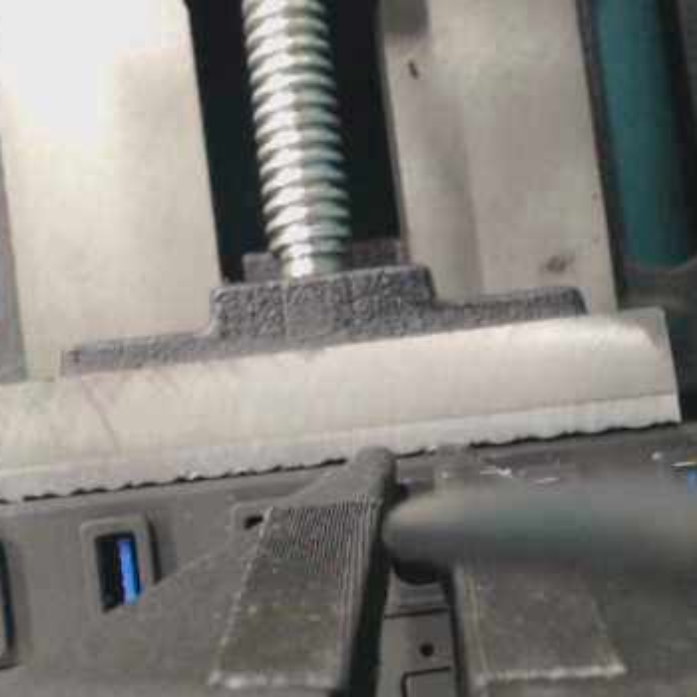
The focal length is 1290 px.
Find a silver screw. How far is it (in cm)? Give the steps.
Pixel: (287, 40)
Edges: (258, 141), (339, 132)
Span in the image = sqrt((339 - 258)^2 + (141 - 132)^2) = 81 px
Physical span: about 1.2 cm
Distance from the camera = focal length * physical span / span in the image = 1290 * 1.2 / 81 = 19.1 cm
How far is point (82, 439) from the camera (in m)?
0.18
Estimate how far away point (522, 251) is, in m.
0.20
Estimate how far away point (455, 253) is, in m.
0.20
